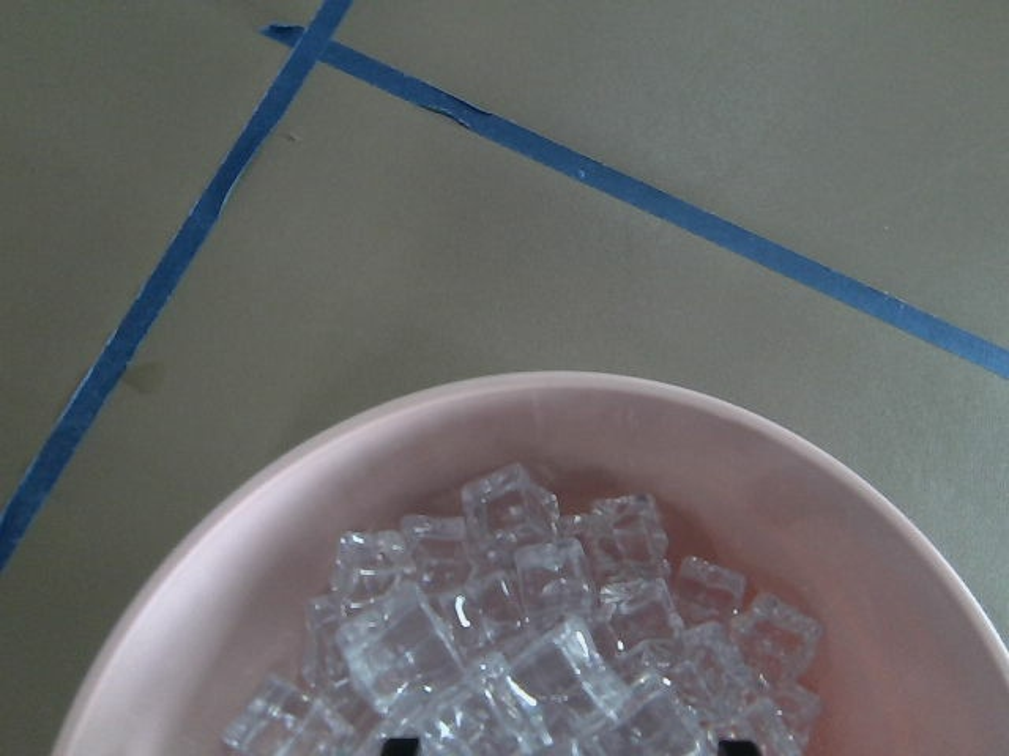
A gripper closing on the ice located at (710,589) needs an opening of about 1.9 centimetres.
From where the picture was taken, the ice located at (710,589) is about 20.7 centimetres away.
